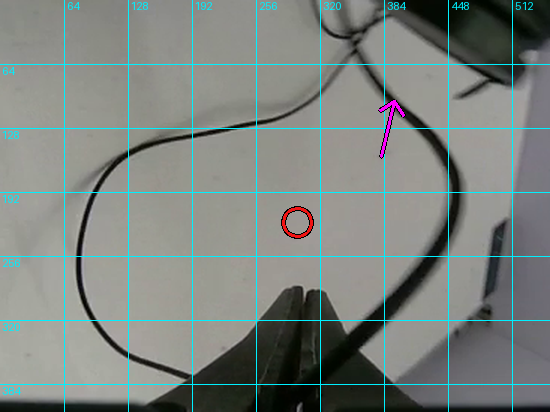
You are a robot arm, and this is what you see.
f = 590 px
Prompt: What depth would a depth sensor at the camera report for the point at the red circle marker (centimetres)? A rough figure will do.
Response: The depth is 41 centimetres.

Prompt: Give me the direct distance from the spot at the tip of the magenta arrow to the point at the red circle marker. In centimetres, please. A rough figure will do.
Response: 11 centimetres or so.

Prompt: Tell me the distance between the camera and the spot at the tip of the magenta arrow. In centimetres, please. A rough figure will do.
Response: 42 centimetres.

